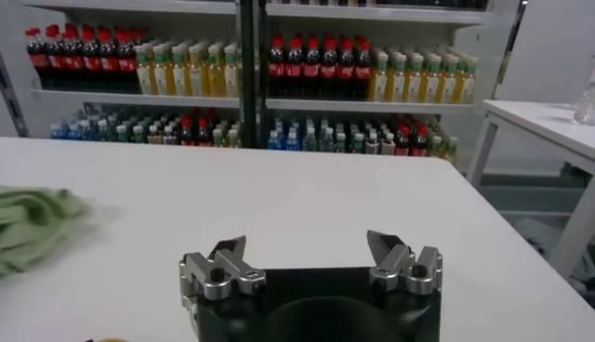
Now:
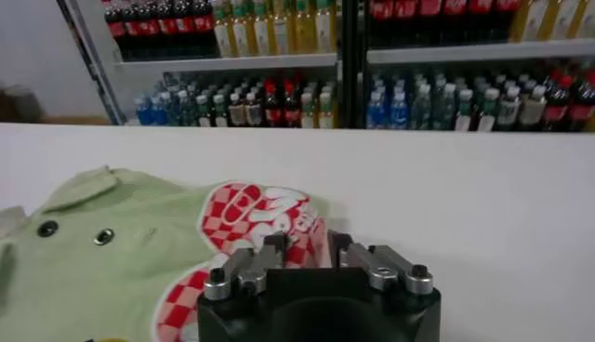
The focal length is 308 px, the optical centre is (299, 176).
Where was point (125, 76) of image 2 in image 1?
[42, 103]
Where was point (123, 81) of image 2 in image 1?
[41, 107]
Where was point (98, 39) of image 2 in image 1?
[18, 67]
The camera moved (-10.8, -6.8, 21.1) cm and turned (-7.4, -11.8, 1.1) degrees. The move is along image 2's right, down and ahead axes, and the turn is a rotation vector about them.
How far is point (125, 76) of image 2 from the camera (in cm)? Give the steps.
In image 1: (42, 103)
Lens distortion: small
Without the rotation = (42, 103) rotated by (7.4, 11.8, -1.1) degrees = (127, 76)
Disparity in x = 127 − 125 = 2 px, too small to triangulate
Estimated depth ≈ 122.0 cm
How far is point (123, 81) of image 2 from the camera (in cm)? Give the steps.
In image 1: (41, 107)
Lens distortion: small
Without the rotation = (41, 107) rotated by (7.4, 11.8, -1.1) degrees = (126, 80)
Disparity in x = 126 − 123 = 3 px, too small to triangulate
Estimated depth ≈ 121.6 cm
